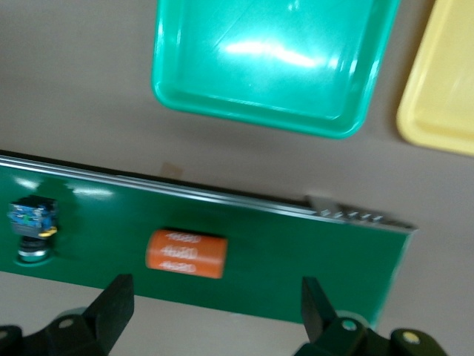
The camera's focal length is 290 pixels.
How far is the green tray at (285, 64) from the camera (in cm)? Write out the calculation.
Real span ≈ 25.2 cm
Edges: (152, 69), (378, 69)
Apparent span = 378 − 152 = 226 px
Depth = focal length × real span ÷ apparent span = 290 × 25.2 ÷ 226 = 32.3 cm
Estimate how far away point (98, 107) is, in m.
0.369
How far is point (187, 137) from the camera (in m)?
0.373
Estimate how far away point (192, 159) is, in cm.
38.2
